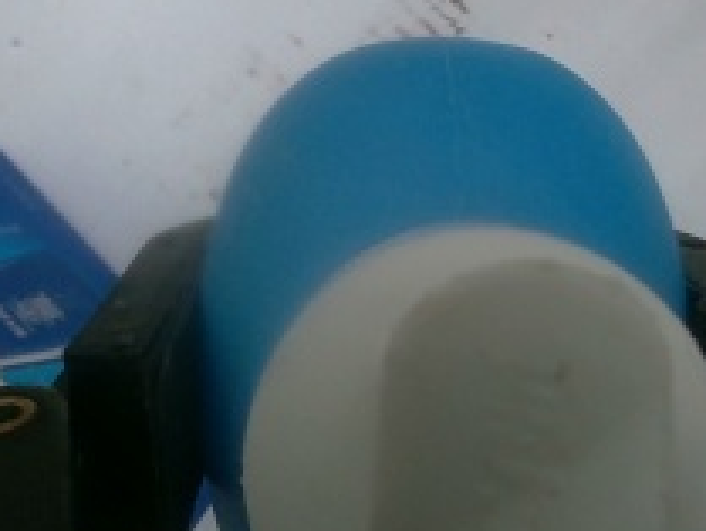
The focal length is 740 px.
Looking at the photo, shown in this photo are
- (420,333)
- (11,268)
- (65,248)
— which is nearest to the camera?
(420,333)

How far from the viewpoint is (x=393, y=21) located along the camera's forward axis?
0.42 meters

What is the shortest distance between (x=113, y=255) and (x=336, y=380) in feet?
1.37

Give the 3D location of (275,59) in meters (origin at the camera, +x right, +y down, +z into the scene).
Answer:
(-0.046, -0.122, 0.426)

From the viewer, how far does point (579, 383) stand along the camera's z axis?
5.7 centimetres

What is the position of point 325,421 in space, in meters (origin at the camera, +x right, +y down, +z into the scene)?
(-0.002, 0.012, 0.058)

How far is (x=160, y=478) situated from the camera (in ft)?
0.24

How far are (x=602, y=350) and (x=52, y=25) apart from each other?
0.46 m

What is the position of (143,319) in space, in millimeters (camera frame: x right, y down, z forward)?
(-22, 6, 77)

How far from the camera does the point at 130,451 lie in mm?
74

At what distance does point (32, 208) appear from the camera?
426 millimetres

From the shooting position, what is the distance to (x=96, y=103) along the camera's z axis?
440mm

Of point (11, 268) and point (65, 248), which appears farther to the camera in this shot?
point (65, 248)

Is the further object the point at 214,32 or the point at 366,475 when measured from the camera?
the point at 214,32

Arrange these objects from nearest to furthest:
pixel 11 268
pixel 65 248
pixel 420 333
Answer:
pixel 420 333, pixel 11 268, pixel 65 248

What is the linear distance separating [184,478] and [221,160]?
1.219 feet

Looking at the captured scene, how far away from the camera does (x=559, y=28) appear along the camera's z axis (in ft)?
1.34

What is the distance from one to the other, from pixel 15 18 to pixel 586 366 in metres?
0.47

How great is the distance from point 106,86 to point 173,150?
57mm

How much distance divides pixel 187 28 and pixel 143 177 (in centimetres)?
9.3

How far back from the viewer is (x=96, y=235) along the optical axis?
44.9 cm

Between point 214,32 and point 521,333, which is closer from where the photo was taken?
point 521,333

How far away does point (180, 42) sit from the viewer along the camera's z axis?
0.43 m
